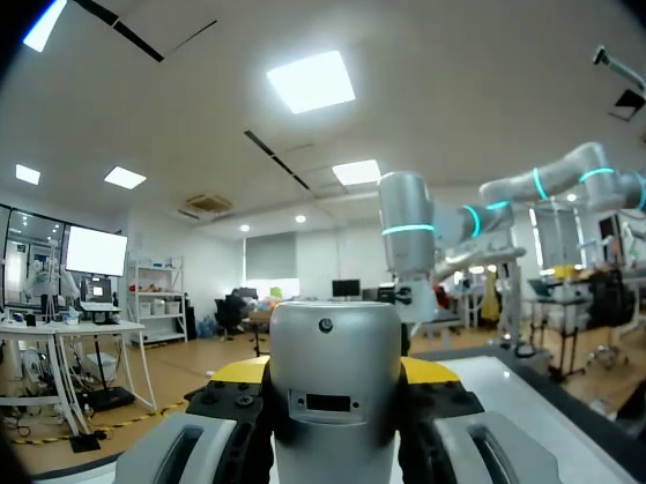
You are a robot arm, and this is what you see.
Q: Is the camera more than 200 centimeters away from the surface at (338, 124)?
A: yes
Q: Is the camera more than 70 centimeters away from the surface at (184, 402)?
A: yes
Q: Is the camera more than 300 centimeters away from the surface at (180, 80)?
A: no
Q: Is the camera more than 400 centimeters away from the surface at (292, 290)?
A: yes
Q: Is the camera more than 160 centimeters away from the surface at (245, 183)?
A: yes
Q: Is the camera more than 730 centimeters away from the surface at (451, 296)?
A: no
